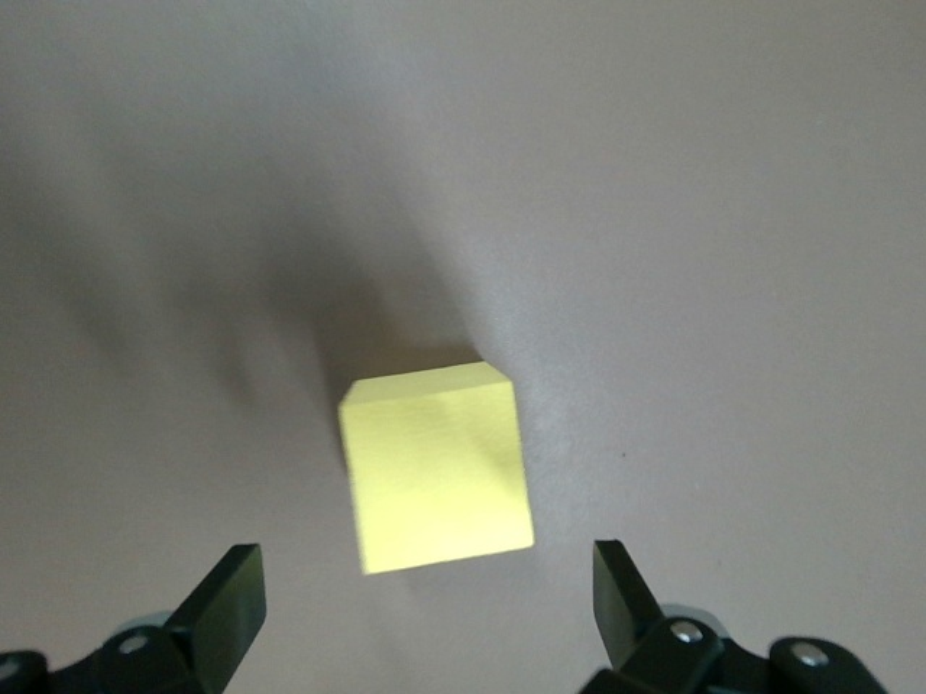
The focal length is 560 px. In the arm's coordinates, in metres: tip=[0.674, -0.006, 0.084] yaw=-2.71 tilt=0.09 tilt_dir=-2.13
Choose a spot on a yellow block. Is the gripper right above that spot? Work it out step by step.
Yellow block: pixel (434, 472)
Where the gripper would land: (427, 513)
Offset right in the picture: about 0.002 m
Offset up in the picture: about 0.014 m
Picture right, in the arm's axes = (cos(yaw), sin(yaw)) = (cos(-2.71), sin(-2.71)) = (-0.908, -0.418)
Picture up, in the arm's axes = (-sin(yaw), cos(yaw)) = (0.418, -0.908)
Move = offset right * picture right + offset up * picture up = 0.002 * (-0.908, -0.418) + 0.014 * (0.418, -0.908) = (0.004, -0.014) m
New position = tip + move = (0.674, -0.006) + (0.004, -0.014) = (0.678, -0.020) m
Distance to move = sqrt(0.004^2 + (-0.014)^2) = 0.015 m
Lined up (within 0.02 m)? 0.015 < 0.02, so yes
